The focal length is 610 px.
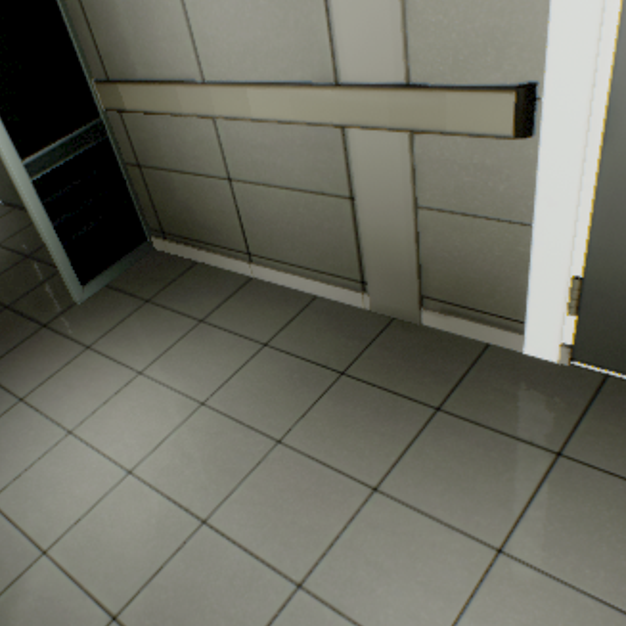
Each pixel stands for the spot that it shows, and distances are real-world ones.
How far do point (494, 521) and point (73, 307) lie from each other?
2912 millimetres

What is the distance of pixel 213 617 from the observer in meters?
2.09

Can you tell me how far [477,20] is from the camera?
2.26 m

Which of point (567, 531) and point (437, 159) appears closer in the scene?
point (567, 531)

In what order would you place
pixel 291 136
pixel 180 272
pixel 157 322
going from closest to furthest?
pixel 291 136 < pixel 157 322 < pixel 180 272

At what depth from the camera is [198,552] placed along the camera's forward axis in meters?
2.31

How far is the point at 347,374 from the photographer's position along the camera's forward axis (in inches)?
118

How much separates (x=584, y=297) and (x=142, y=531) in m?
2.02

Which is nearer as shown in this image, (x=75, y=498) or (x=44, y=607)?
(x=44, y=607)

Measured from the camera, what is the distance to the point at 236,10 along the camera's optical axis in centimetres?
280

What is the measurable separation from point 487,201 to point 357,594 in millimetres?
1607

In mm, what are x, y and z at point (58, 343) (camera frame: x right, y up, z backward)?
(-1589, -197, -3625)

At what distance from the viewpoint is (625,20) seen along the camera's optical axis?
2011mm

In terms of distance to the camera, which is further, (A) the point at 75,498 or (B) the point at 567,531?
(A) the point at 75,498

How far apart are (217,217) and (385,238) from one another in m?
1.20

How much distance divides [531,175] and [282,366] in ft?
4.60

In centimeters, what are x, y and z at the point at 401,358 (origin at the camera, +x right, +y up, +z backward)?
(41, -24, -303)

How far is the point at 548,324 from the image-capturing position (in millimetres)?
2769

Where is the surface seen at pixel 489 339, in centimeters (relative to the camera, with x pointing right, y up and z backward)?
(80, -14, -301)

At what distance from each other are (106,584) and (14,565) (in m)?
0.47

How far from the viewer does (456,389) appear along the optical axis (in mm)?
2817

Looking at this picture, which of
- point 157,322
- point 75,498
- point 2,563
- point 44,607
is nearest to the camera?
point 44,607

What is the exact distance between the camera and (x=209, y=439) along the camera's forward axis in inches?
110
